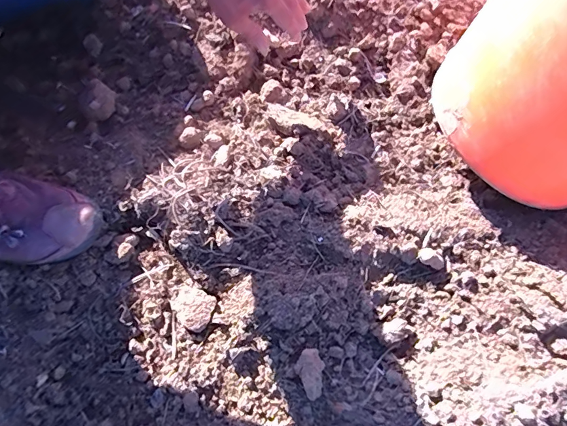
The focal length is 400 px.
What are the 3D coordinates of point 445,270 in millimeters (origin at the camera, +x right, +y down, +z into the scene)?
(180, 64, 448)

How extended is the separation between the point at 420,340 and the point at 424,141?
256mm

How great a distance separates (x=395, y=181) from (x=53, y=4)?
535 millimetres

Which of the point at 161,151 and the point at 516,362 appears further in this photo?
the point at 161,151

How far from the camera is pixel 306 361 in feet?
1.273

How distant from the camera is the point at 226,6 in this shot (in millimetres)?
422

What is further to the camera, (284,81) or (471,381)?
(284,81)

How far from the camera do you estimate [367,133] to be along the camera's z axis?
53.6 cm

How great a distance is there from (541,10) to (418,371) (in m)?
0.349

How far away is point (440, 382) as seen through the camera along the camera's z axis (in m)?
0.400

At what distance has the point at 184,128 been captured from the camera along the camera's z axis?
1.700 ft

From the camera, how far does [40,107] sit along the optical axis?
21.44 inches

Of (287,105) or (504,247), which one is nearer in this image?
(504,247)

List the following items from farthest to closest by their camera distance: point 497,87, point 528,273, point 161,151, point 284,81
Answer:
1. point 284,81
2. point 161,151
3. point 528,273
4. point 497,87

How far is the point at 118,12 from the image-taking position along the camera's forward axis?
571mm

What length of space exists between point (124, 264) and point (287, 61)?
14.23 inches

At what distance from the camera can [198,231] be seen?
42.7 centimetres

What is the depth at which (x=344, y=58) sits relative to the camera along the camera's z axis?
22.73 inches

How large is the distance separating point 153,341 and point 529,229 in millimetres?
436

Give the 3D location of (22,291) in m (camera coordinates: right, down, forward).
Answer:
(-0.275, 0.083, 0.425)

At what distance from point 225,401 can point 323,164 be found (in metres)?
0.296

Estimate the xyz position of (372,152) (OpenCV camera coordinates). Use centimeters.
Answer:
(11.6, -8.0, 52.9)

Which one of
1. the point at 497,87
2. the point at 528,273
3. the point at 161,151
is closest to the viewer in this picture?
the point at 497,87
